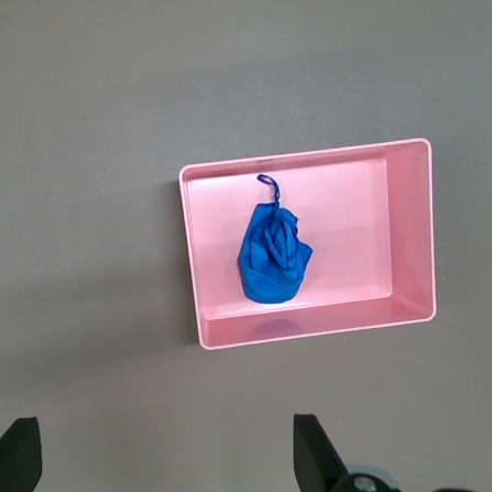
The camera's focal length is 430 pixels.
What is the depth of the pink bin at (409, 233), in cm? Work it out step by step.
Actual size ≈ 33.4 cm
Edges: (190, 259), (432, 230)
Apparent size = sqrt((432 - 190)^2 + (259 - 230)^2) = 244 px
Distance = focal length * actual size / apparent size = 430 * 33.4 / 244 = 58.9 cm
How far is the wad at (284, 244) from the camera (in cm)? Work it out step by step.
Actual size ≈ 10.0 cm
Edges: (244, 235), (311, 250)
Apparent size = sqrt((311 - 244)^2 + (250 - 235)^2) = 69 px
Distance = focal length * actual size / apparent size = 430 * 10.0 / 69 = 62.3 cm
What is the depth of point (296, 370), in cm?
68.7
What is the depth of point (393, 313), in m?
0.616
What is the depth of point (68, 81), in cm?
59.9
